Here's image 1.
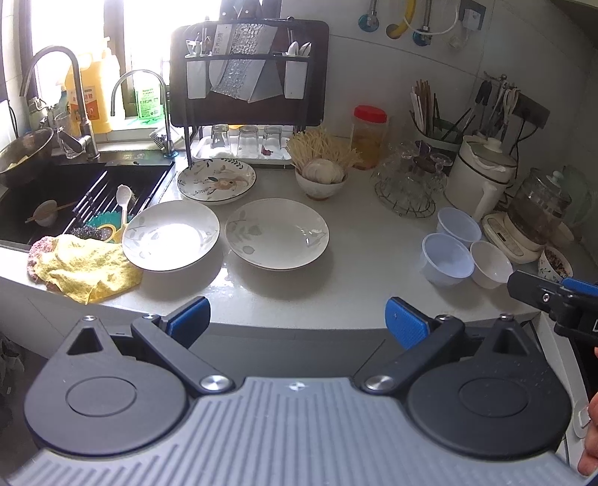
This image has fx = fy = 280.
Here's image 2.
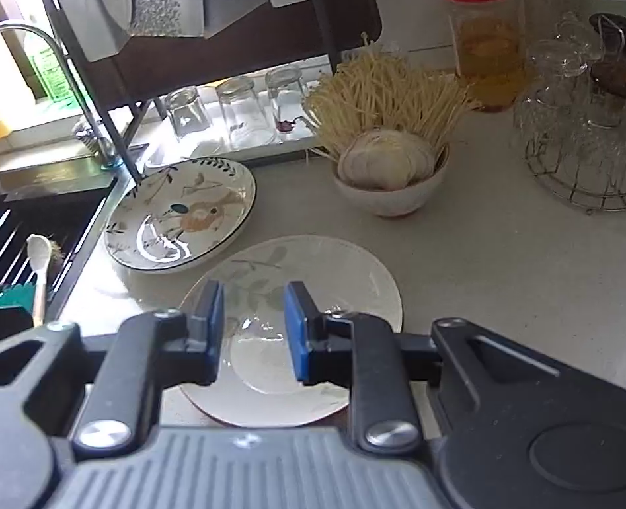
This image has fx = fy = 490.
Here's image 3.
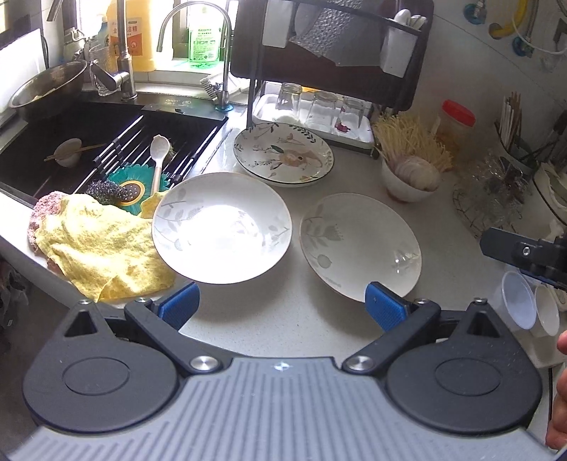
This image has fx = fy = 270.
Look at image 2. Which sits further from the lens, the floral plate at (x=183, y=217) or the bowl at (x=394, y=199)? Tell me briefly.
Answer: The floral plate, I'd say.
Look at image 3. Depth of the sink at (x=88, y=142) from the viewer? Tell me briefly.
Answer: Approximately 68.3 centimeters.
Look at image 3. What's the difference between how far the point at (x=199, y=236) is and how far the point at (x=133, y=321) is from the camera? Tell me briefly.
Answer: About 27.6 centimeters further away.
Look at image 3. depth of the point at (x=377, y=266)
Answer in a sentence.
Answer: The camera is 36.3 centimeters from the point at (x=377, y=266).
